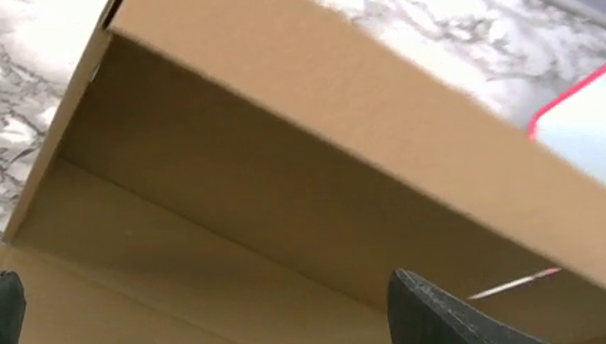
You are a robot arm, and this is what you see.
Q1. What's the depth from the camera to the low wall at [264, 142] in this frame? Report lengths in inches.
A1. 11.0 in.

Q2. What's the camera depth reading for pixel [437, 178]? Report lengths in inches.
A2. 8.5 in.

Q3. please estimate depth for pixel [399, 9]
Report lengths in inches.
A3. 23.6 in.

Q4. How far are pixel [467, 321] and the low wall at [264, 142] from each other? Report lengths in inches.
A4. 7.1 in.

